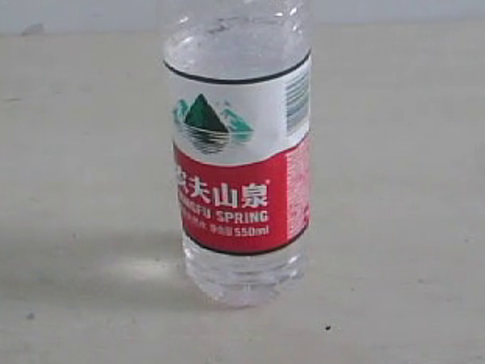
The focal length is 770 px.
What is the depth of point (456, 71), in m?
0.578
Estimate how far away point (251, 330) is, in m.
0.373
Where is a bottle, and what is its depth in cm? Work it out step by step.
Position in the image: (236, 17)
Edge pixels: (171, 102), (310, 94)
Size in the image = sqrt((310 - 171)**2 + (102 - 94)**2) = 139 px
Actual size ~ 6.1 cm
Depth = focal length * actual size / size in the image = 770 * 6.1 / 139 = 33.8 cm
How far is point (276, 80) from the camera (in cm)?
32.2
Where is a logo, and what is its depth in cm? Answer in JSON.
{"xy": [212, 128], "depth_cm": 33.0}
